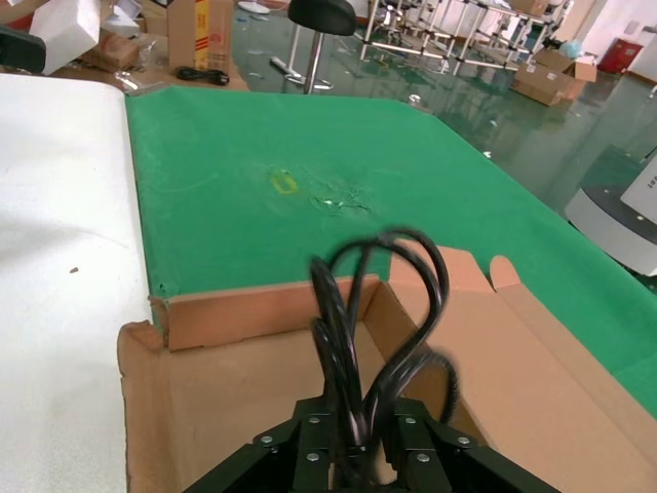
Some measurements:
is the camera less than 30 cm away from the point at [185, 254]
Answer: no
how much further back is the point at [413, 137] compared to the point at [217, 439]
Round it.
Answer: 48 cm
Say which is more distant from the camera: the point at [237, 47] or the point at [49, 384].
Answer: the point at [237, 47]
